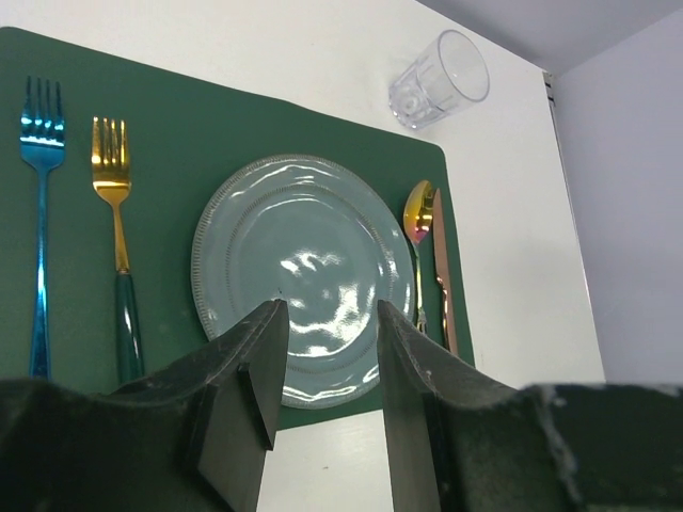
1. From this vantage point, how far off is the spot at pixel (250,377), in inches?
3.5in.
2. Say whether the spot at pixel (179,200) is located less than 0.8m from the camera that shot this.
Yes.
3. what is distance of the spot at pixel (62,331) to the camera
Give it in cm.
26.6cm.
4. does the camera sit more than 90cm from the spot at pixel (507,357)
No.
